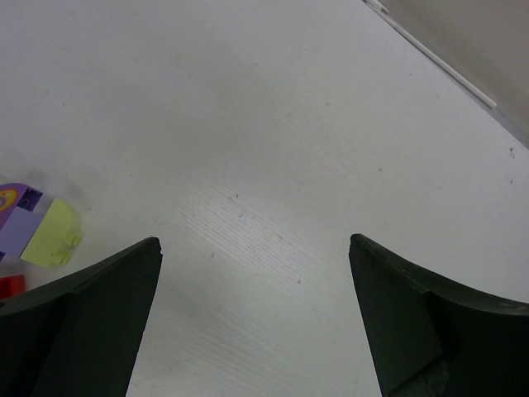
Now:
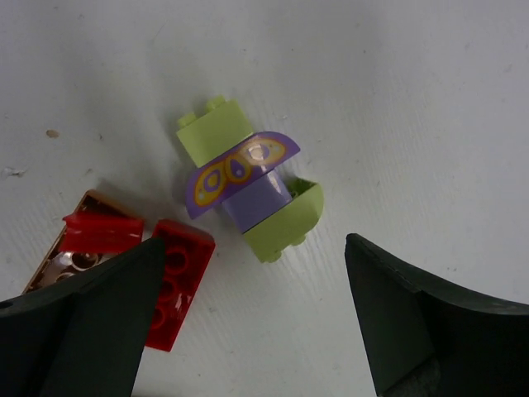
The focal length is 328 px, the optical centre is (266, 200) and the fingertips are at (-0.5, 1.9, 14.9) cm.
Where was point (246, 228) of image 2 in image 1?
[21, 251]
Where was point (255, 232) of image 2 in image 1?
[31, 251]
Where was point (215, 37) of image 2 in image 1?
out of view
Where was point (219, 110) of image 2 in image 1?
out of view
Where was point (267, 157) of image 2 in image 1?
[5, 203]
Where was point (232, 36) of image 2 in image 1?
out of view
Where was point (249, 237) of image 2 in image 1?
[28, 257]
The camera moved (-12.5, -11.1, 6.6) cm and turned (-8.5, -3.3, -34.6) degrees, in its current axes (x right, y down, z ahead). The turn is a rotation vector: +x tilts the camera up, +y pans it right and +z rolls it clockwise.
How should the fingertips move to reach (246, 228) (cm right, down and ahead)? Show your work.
In image 1: (21, 251)
Lens distortion: small
Without the rotation = (21, 251) rotated by (8.5, 3.3, 34.6) degrees = (72, 65)
Disparity in x = 72 - 246 = -174 px
Pixels from centre = 72 - 266 = -194 px
Depth = (focal length * move right - pixels from centre * move ahead) / disparity = (328 * (-12.5) - (-194) * 6.6) / (-174) = (-4100 - (-1280.4)) / (-174) = -2819.6 / (-174) = 16.2 cm
Right of the camera = (x - centre x) * depth / focal length = (246 - 266) * 16.2 / 328 = -1.0 cm
Down from the camera = (y - centre y) * depth / focal length = (228 - 200) * 16.2 / 328 = 1.4 cm
Offset = (right, down, depth) - fingertips = (-1.0, 1.4, 16.2) - (-0.5, 1.9, 14.9) = (-0.5, -0.5, 1.3) cm
If I closed now, would that point be between the fingertips? maybe
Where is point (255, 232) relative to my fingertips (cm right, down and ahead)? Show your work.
In image 1: (31, 251)
Lens distortion: small
Without the rotation = (31, 251) rotated by (8.5, 3.3, 34.6) degrees = (80, 70)
Disparity in x = 80 - 255 = -175 px
Pixels from centre = 80 - 266 = -186 px
Depth = (focal length * move right - pixels from centre * move ahead) / disparity = (328 * (-12.5) - (-186) * 6.6) / (-175) = (-4100 - (-1227.6)) / (-175) = -2872.4 / (-175) = 16.4 cm
Right of the camera = (x - centre x) * depth / focal length = (255 - 266) * 16.4 / 328 = -0.5 cm
Down from the camera = (y - centre y) * depth / focal length = (232 - 200) * 16.4 / 328 = 1.6 cm
Offset = (right, down, depth) - fingertips = (-0.5, 1.6, 16.4) - (-0.5, 1.9, 14.9) = (0.0, -0.3, 1.5) cm
If I closed now, would that point be between the fingertips? maybe
